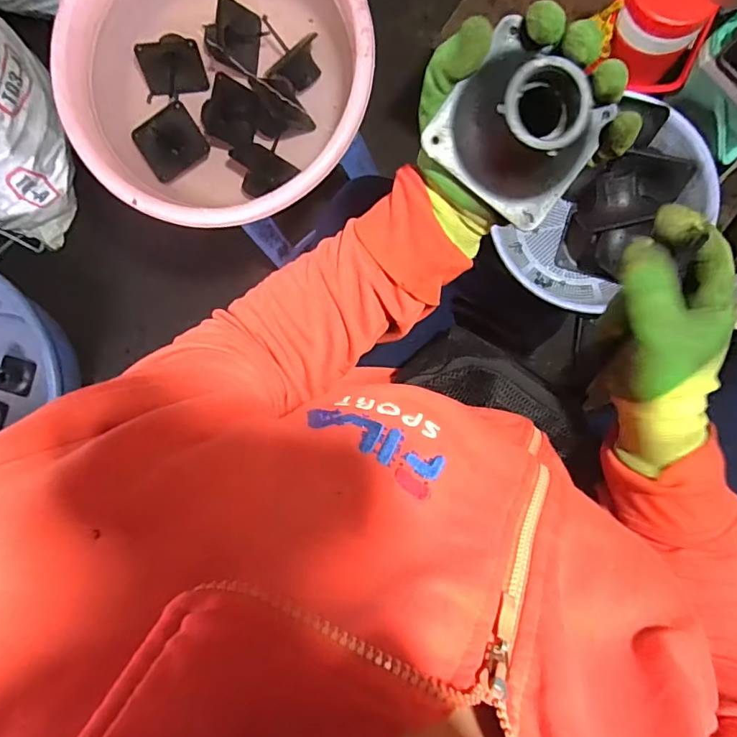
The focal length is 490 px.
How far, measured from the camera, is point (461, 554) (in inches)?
8.12

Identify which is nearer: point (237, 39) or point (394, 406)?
point (394, 406)

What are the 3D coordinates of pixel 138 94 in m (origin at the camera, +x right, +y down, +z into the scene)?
(-0.345, -0.413, 0.747)

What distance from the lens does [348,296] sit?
34.5 centimetres

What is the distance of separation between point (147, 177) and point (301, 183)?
0.855 feet

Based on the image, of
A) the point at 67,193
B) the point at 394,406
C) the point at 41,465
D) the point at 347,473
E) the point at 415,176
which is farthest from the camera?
the point at 67,193

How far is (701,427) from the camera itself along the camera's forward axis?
0.997ft

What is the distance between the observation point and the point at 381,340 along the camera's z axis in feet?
1.264

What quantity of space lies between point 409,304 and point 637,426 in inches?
6.86

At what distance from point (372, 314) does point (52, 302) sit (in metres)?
1.283

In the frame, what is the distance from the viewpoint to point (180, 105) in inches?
28.93

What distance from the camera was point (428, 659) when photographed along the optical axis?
165mm

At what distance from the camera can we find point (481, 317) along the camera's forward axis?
0.950m

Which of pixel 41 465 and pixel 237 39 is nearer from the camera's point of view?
pixel 41 465

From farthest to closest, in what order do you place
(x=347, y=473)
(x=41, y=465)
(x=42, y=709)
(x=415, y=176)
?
1. (x=415, y=176)
2. (x=347, y=473)
3. (x=41, y=465)
4. (x=42, y=709)

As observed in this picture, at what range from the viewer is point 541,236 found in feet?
2.181

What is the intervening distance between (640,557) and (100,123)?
83.1 cm

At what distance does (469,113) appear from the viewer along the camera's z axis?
0.946ft

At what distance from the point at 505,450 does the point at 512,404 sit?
14.1 centimetres

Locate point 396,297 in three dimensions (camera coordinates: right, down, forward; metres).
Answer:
(0.020, -0.051, 0.345)

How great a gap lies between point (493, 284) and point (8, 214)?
3.725ft

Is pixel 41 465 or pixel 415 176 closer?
pixel 41 465

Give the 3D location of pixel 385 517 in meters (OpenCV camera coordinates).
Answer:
(0.008, 0.064, 0.207)
